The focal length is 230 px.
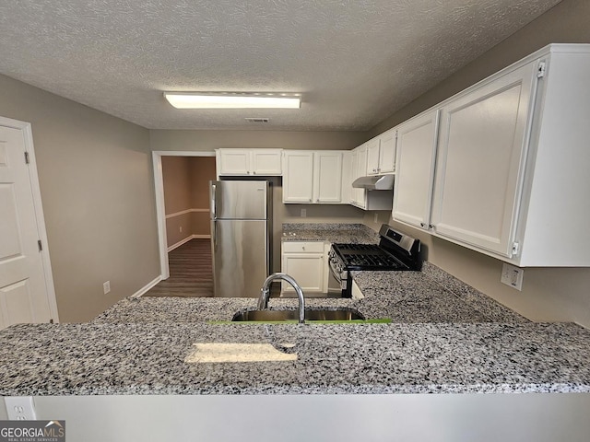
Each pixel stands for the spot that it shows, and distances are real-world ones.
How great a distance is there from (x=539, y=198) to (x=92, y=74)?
277 centimetres

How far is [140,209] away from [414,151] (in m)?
3.67

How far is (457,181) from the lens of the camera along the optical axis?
116 cm

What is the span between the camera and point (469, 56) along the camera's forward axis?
149cm

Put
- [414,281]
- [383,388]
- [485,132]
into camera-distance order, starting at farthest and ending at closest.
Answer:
[414,281]
[485,132]
[383,388]

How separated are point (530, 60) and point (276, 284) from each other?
364 cm

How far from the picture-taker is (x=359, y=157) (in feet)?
9.37

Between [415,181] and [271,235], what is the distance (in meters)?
2.64

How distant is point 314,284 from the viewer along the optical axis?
3.24 m

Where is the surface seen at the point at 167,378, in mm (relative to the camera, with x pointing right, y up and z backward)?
(-329, -408, -606)

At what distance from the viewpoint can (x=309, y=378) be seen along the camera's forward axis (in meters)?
0.62

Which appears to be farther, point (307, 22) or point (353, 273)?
point (353, 273)

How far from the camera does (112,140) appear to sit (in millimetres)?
2928

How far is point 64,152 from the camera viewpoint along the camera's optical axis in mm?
2309

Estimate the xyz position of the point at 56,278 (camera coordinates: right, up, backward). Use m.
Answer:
(-2.26, -0.55, -2.22)

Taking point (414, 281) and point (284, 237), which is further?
point (284, 237)

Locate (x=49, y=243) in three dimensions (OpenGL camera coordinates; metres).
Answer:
(-2.26, -0.21, -2.16)

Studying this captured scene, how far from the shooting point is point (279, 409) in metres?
0.72

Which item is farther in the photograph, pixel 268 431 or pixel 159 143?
pixel 159 143

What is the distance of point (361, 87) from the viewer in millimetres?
1975

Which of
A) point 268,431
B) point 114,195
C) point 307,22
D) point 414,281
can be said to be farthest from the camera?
point 114,195

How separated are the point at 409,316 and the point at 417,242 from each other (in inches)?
37.6

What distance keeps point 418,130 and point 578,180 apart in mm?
838
